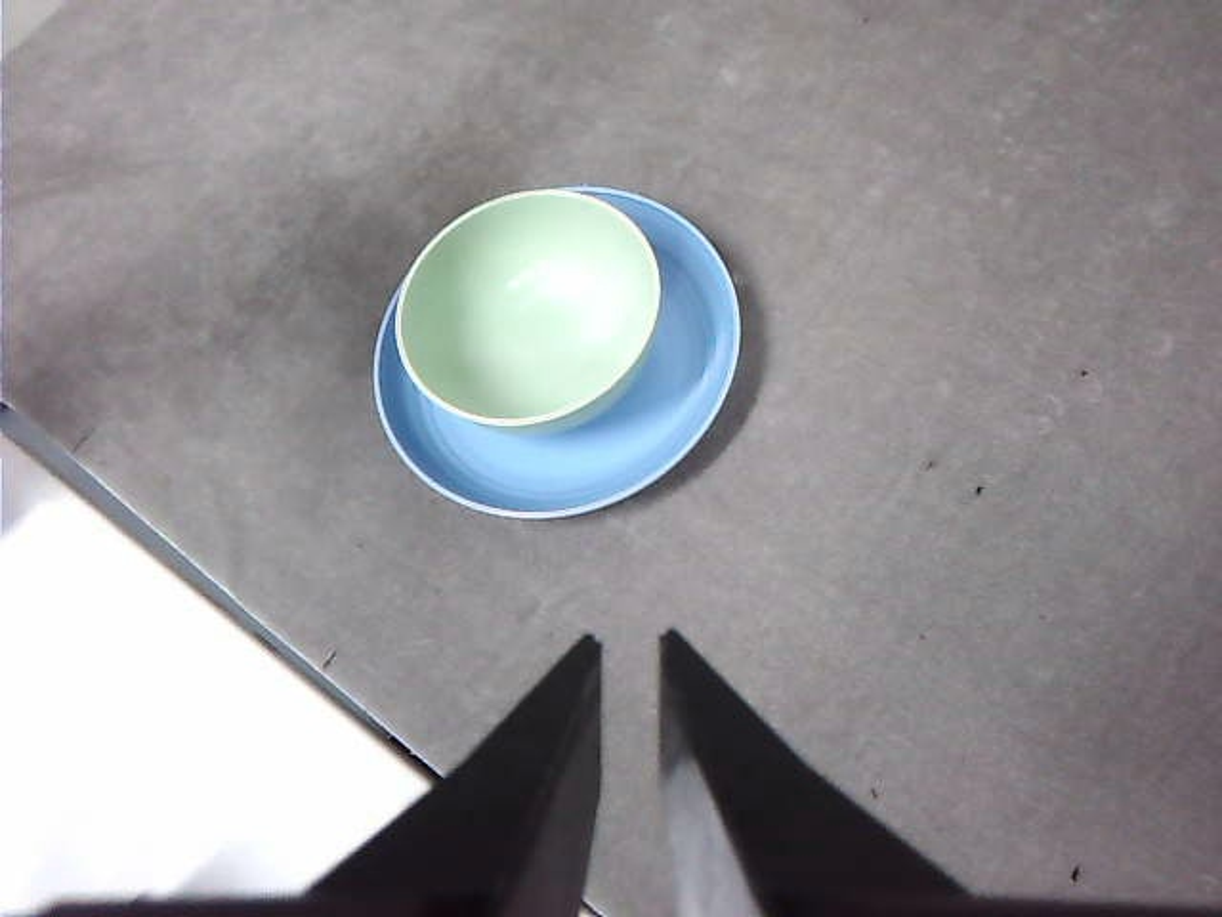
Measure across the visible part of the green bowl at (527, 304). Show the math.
Real size ≈ 13.8 cm
Opposite edges: (398, 308), (657, 308)
Size in the image = 657 - 398 = 259 px
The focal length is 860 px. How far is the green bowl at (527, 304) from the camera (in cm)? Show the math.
Depth = focal length × real size / size in the image = 860 × 13.8 / 259 = 45.8 cm
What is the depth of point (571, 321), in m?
0.481
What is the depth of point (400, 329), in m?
0.447
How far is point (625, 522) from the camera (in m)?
0.439
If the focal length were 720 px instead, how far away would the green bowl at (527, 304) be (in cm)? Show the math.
Depth = focal length × real size / size in the image = 720 × 13.8 / 259 = 38.4 cm
